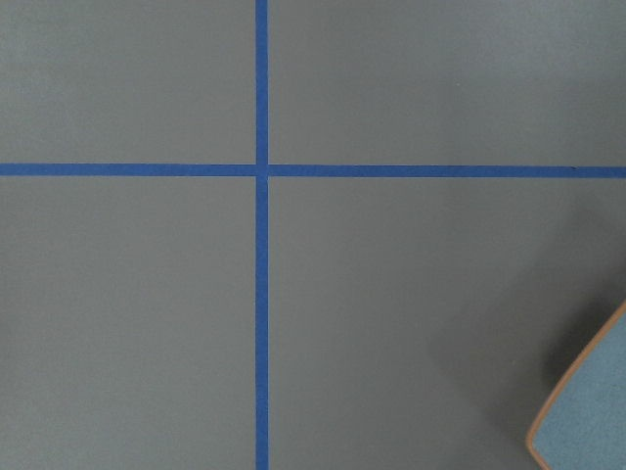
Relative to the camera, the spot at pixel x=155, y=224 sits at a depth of 36.7 cm.
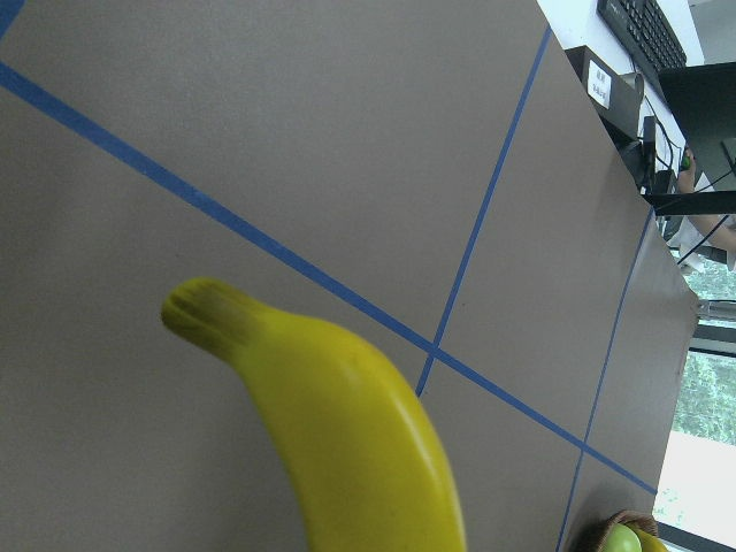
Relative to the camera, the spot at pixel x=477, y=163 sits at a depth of 52.8 cm.
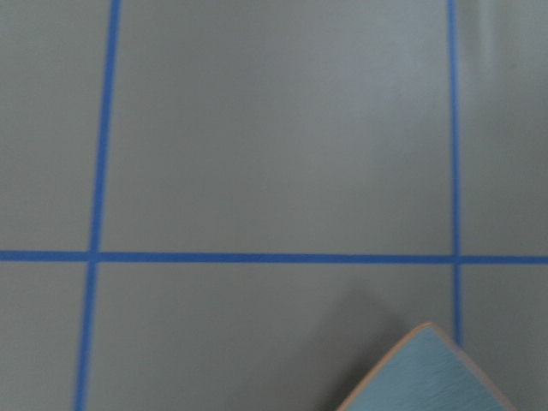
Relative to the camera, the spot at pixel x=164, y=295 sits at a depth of 39.9 cm.
